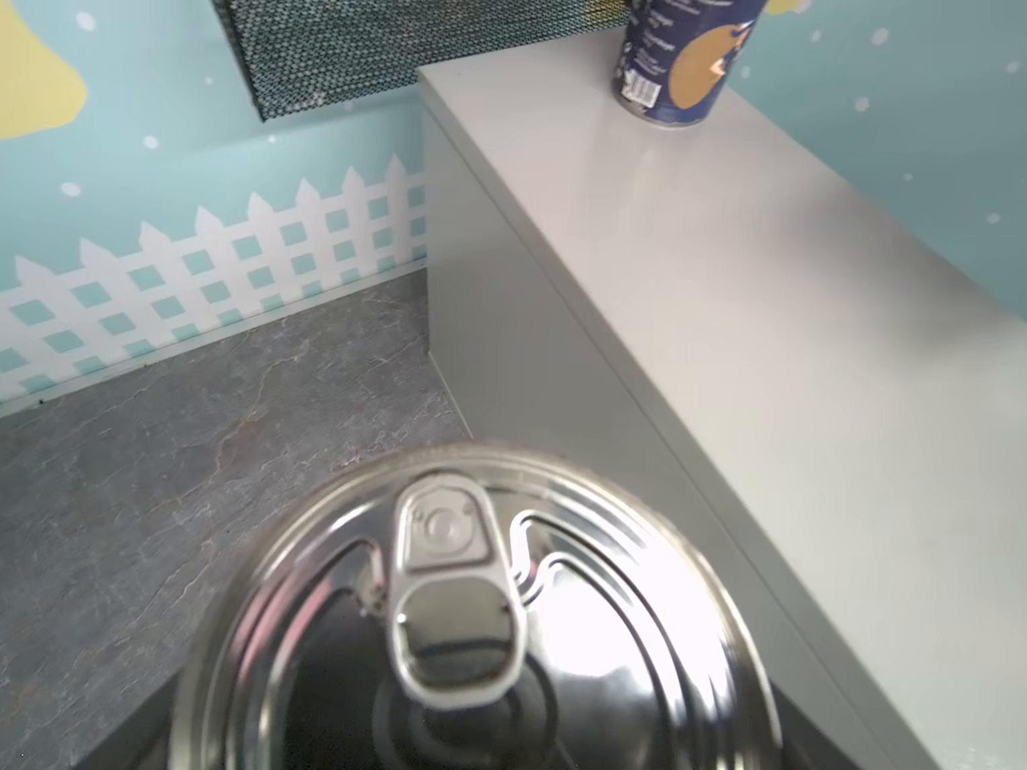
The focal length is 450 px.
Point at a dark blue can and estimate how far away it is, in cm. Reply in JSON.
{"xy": [686, 37], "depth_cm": 26.4}
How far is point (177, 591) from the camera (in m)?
0.47
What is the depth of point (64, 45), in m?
0.37
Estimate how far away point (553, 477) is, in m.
0.07
